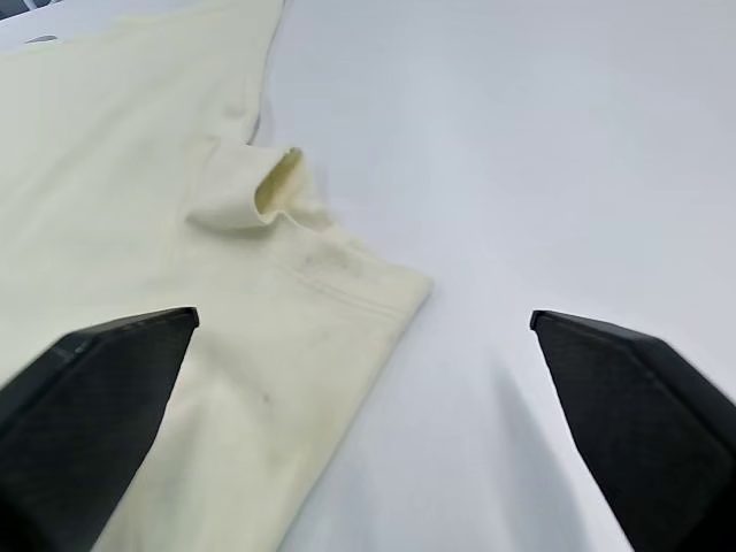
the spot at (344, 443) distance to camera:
108 millimeters
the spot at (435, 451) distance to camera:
106 millimeters
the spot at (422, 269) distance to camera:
140 millimeters
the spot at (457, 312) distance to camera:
130 millimeters
